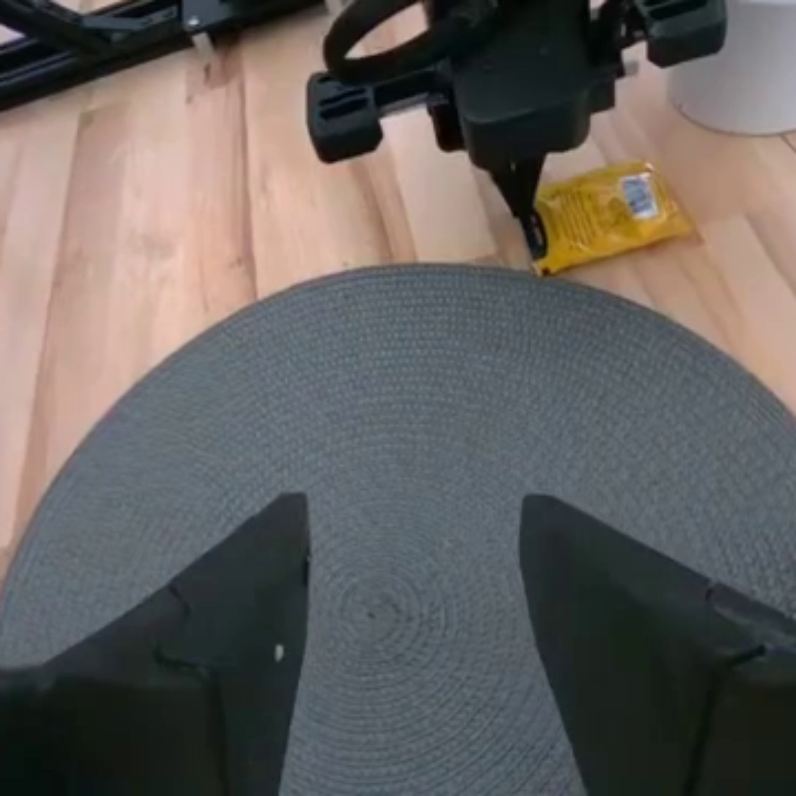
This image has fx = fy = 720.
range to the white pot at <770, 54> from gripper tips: 34 cm
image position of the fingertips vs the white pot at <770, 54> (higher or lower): lower
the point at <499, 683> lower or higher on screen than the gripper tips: lower
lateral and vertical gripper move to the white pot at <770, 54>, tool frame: 18 cm right / 9 cm up
